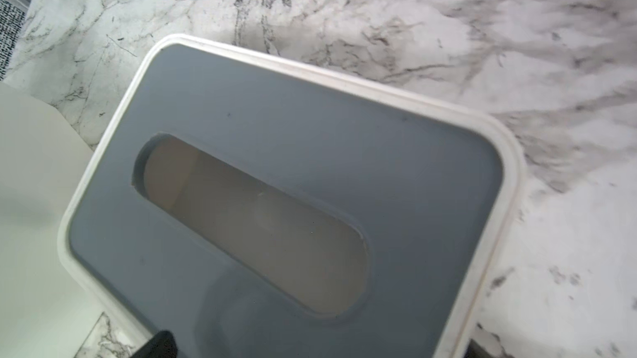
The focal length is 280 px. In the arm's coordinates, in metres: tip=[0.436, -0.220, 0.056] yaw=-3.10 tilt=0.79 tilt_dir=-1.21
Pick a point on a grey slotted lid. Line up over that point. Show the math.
Grey slotted lid: pixel (393, 158)
Going straight down, the gripper lands at: (304, 345)
Gap right in the image ≈ 0.034 m
Gap up in the image ≈ 0.054 m
Image right, in the arm's axes = (cos(yaw), sin(yaw)) = (cos(-3.10), sin(-3.10)) = (-0.999, -0.042)
Image up, in the arm's axes = (-sin(yaw), cos(yaw)) = (0.042, -0.999)
Move = gap right × image right + gap up × image up = 0.034 × (-0.999, -0.042) + 0.054 × (0.042, -0.999) = (-0.032, -0.055) m
Goal = tip + move = (0.436, -0.220) + (-0.032, -0.055) = (0.404, -0.275) m
Distance to move = √((-0.032)² + (-0.055)²) = 0.064 m
Lined up already (within 0.02 m)? 0.064 ≥ 0.02, so no
